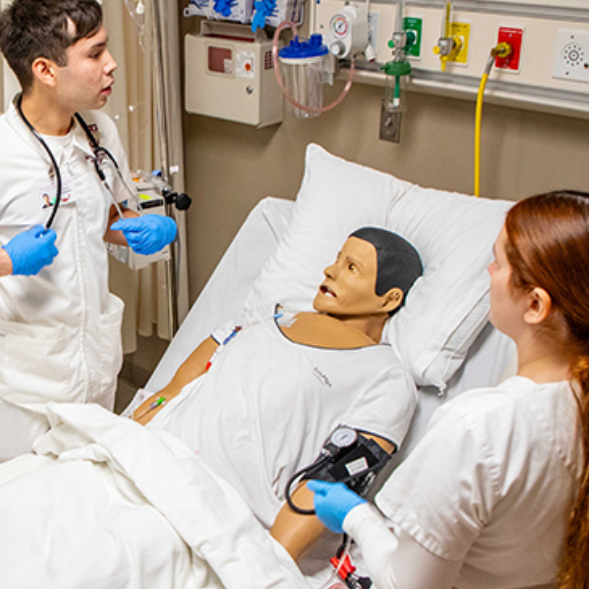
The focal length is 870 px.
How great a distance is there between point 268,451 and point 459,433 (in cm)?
91

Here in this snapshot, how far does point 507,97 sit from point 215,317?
966mm

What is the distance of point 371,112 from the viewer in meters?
2.41

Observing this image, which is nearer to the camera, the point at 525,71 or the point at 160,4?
the point at 525,71

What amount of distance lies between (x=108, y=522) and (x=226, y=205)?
5.08 ft

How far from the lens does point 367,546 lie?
118 cm

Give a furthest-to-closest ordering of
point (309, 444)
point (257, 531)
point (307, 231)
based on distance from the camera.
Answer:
point (307, 231) → point (309, 444) → point (257, 531)

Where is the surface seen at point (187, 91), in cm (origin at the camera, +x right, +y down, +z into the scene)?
(-33, -64, 276)

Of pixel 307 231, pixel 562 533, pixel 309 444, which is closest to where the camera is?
pixel 562 533

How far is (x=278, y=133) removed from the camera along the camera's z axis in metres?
2.66

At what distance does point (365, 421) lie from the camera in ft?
6.01

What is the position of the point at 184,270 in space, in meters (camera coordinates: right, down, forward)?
(-0.37, -0.08, 2.95)

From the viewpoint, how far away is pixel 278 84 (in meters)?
2.50

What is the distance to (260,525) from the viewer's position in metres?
1.66

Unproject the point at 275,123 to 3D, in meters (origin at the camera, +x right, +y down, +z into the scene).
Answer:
(-0.06, -0.51, 2.63)

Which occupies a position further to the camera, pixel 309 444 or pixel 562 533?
pixel 309 444

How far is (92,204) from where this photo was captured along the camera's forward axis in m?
2.05

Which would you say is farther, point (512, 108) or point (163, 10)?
point (163, 10)

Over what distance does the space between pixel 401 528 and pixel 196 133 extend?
205 centimetres

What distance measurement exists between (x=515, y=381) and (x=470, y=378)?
3.20 feet

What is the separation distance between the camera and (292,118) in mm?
2603

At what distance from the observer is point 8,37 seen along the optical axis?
192cm

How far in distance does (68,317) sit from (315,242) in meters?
0.64
